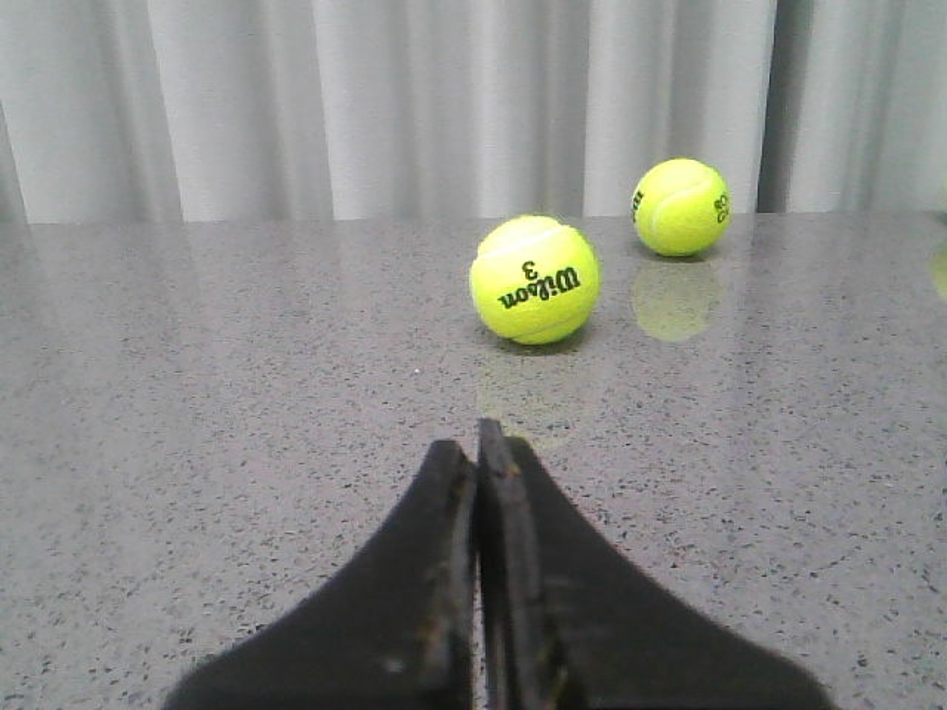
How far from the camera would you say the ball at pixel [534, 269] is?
about 14.8 inches
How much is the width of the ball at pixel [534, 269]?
about 2.6 inches
